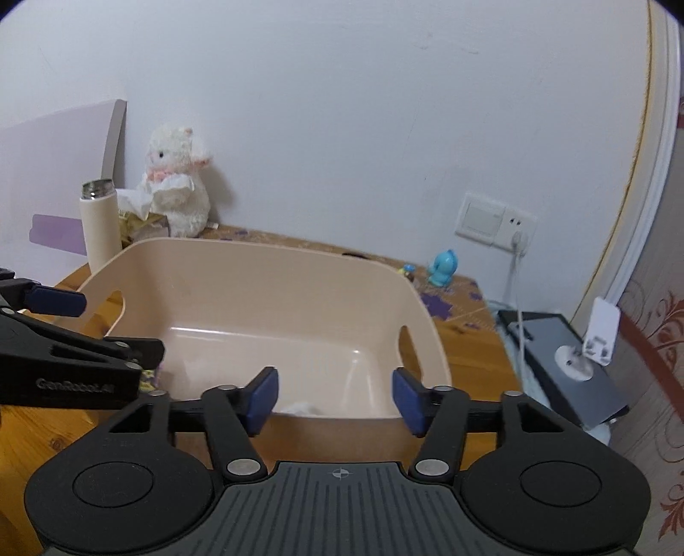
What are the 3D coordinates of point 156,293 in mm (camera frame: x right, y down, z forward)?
(-219, -7, 331)

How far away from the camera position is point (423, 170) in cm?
56.5

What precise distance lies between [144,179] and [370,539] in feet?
2.194

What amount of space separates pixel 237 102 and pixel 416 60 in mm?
357

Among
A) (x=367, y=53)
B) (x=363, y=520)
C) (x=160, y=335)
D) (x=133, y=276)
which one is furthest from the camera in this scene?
(x=367, y=53)

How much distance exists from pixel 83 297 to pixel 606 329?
0.727 meters

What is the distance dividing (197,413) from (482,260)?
2.199 ft

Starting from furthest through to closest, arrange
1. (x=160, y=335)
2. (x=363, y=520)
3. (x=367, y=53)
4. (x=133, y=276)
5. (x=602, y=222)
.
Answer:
(x=602, y=222)
(x=367, y=53)
(x=160, y=335)
(x=133, y=276)
(x=363, y=520)

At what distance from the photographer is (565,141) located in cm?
47.6

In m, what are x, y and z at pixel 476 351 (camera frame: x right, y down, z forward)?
(0.201, 0.077, 0.444)

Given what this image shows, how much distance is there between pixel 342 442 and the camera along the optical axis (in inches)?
7.12

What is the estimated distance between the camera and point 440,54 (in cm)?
43.7

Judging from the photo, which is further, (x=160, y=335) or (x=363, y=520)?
(x=160, y=335)

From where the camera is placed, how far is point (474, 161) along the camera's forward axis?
54.0 cm

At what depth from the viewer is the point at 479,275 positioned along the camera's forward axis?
2.177 ft

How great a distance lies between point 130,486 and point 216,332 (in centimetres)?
34.5

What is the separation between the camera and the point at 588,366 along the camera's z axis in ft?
1.646

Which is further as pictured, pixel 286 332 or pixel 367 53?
pixel 367 53

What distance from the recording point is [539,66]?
0.405 meters

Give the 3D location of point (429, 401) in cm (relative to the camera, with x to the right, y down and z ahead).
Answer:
(2.9, 3.4, 10.0)

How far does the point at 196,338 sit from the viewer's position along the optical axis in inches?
14.01

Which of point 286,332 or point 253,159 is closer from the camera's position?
point 286,332

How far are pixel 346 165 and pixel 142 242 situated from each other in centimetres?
41.3
